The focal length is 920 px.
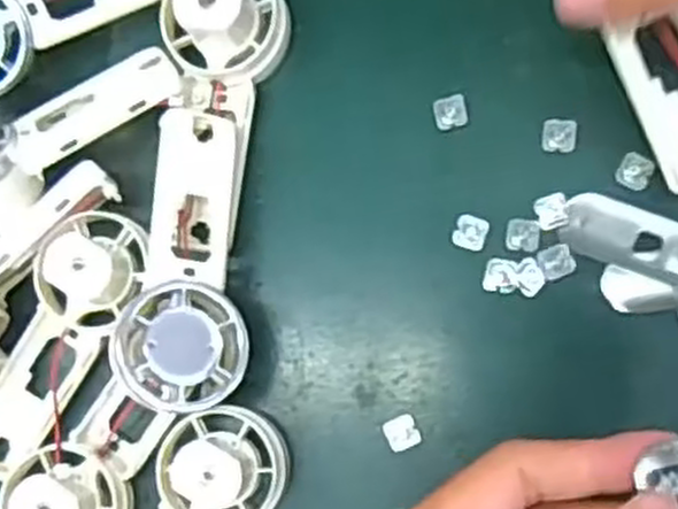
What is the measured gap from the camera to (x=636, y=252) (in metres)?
0.283

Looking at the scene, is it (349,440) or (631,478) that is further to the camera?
(349,440)

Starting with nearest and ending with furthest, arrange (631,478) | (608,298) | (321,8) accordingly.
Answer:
(631,478) < (608,298) < (321,8)

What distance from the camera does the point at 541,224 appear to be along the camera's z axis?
0.292 metres

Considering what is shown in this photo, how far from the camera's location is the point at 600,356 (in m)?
0.287

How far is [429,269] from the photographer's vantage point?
0.298 metres

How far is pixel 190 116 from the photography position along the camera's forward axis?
29.5 centimetres

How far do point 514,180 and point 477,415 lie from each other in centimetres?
7.5

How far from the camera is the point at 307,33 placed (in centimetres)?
31.5

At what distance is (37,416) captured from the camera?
0.309 m

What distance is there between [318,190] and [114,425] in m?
0.104

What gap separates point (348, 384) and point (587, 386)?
0.249ft

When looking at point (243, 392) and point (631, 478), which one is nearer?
point (631, 478)

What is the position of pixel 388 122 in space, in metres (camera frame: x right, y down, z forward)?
(0.016, -0.043, 0.306)

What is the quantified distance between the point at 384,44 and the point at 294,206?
0.198 feet

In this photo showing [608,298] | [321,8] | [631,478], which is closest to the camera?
[631,478]

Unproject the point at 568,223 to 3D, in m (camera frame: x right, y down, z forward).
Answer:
(0.072, -0.009, 0.291)

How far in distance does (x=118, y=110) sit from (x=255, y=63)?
0.046 meters

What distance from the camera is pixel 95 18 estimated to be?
0.313 meters

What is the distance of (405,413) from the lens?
29.3 centimetres

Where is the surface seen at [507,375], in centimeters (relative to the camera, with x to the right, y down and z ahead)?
(5.4, 3.8, 29.1)

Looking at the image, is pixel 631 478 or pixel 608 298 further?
pixel 608 298

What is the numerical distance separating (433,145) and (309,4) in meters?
0.064
